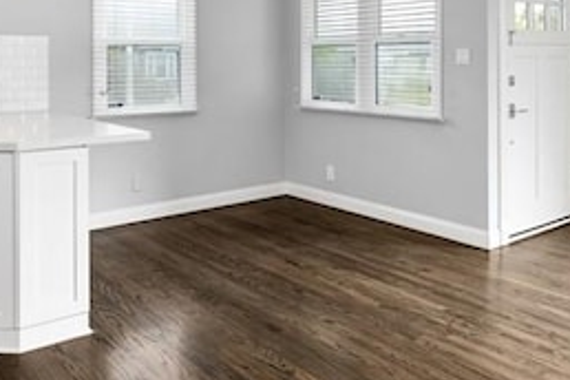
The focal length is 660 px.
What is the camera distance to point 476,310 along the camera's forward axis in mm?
3595

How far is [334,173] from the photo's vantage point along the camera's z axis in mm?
5995

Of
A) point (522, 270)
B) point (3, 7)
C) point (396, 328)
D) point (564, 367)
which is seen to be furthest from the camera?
point (3, 7)

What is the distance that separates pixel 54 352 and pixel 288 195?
3442mm

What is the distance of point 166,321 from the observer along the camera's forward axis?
367 centimetres

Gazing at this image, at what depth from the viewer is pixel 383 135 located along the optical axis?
542cm

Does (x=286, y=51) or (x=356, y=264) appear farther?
(x=286, y=51)

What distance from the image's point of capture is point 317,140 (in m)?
6.15

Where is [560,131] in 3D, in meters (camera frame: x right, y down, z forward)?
(2.23, -0.47, 5.05)

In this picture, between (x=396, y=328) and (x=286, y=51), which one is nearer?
(x=396, y=328)

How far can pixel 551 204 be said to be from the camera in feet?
16.7

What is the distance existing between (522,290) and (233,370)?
5.91ft

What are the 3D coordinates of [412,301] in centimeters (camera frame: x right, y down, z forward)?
(73, 62, 378)

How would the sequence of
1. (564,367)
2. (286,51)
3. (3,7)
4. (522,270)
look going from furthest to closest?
(286,51)
(3,7)
(522,270)
(564,367)

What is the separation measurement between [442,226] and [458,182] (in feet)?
1.25

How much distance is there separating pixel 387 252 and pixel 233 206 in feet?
6.42

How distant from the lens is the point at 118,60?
18.1 ft

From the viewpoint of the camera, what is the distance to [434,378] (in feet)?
9.51

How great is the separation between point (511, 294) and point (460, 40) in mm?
1879

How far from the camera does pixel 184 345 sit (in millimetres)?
3365

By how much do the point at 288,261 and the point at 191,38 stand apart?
235cm

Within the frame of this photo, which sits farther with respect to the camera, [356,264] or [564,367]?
[356,264]

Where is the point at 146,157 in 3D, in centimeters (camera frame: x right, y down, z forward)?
(-112, -30, 571)
